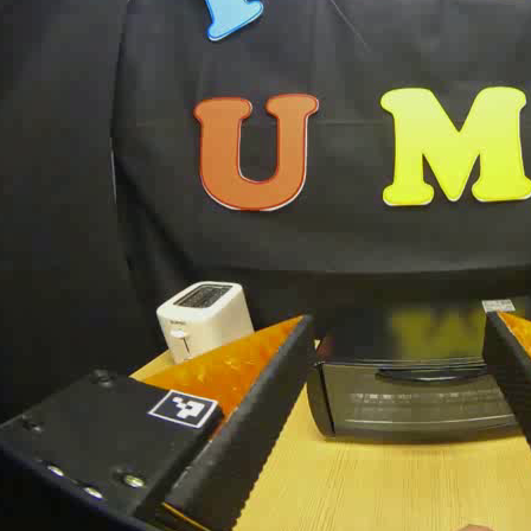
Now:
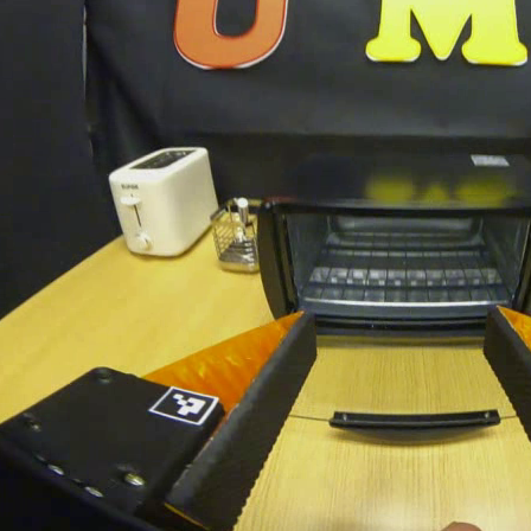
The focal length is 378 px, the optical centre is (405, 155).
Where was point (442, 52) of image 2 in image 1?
[454, 194]
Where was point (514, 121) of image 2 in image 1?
[523, 250]
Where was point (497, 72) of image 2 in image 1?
[505, 207]
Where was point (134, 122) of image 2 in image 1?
[168, 251]
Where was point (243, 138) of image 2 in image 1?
[273, 273]
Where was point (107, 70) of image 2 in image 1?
[136, 197]
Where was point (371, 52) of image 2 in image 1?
[388, 198]
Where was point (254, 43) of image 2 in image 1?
[278, 188]
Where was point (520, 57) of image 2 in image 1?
[527, 191]
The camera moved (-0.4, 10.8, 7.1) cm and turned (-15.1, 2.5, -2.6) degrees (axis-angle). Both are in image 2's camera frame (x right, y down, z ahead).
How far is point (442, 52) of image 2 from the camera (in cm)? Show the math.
Match in image 1: (454, 194)
Lens distortion: too large to triangulate
Depth by eye ≈ 69.9 cm
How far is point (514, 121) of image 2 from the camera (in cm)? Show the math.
Match in image 1: (523, 250)
Lens distortion: too large to triangulate
Depth by eye ≈ 72.7 cm
